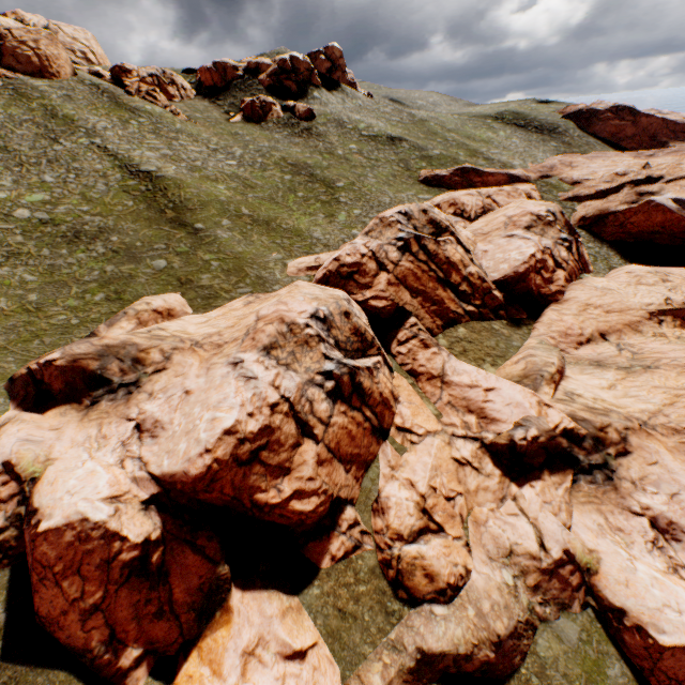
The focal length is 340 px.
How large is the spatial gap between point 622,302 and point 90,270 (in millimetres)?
46182

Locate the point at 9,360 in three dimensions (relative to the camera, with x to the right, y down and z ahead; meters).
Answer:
(-20.59, 1.09, 21.16)

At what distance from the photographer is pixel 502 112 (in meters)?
75.9

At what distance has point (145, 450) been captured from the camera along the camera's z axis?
16.6 meters

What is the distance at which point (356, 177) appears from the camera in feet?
159

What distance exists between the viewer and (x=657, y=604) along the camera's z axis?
1517 centimetres

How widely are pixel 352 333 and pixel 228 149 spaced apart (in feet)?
140

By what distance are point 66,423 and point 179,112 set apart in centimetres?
5282

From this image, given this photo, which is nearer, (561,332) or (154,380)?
(154,380)

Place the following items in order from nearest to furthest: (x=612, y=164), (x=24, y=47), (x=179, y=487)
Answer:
(x=179, y=487)
(x=24, y=47)
(x=612, y=164)

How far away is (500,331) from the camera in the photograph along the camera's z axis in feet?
98.4

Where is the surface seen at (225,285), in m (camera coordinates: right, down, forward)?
(-10.15, -4.96, 29.67)

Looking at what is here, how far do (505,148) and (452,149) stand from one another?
1213 cm

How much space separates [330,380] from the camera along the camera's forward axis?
18.4m

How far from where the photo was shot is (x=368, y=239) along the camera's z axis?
100ft

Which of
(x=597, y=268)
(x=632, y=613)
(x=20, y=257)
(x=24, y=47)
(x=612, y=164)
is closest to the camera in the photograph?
(x=632, y=613)

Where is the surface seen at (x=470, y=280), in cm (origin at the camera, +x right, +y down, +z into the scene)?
(1137, -547, 3044)

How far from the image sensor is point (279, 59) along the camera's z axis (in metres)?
61.7

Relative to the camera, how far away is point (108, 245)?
30484 millimetres

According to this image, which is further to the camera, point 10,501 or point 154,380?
point 154,380

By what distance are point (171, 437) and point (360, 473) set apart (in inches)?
401

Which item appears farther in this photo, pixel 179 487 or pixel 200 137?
pixel 200 137

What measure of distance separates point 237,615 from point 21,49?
71.5 metres
